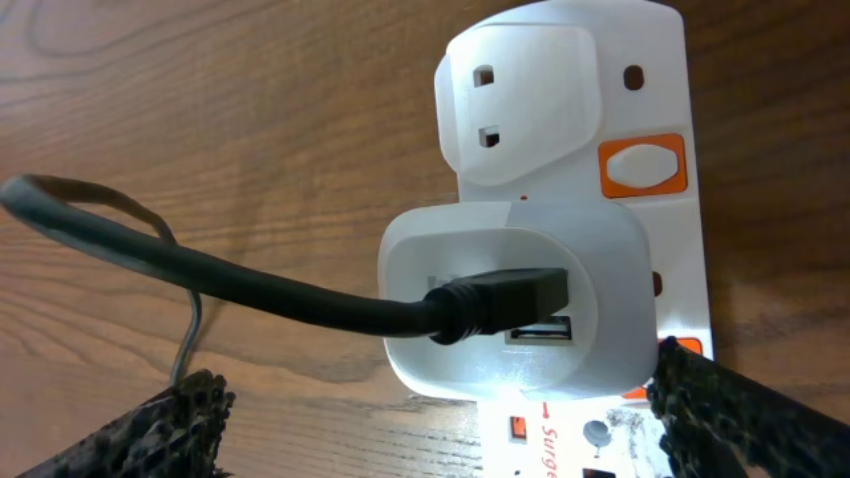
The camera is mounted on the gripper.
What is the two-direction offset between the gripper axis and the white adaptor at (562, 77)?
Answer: Right 3.8cm; up 6.2cm.
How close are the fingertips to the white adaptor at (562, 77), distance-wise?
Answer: 8.9cm.
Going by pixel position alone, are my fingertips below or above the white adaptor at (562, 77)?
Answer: Below.
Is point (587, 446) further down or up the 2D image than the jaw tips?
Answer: Down.
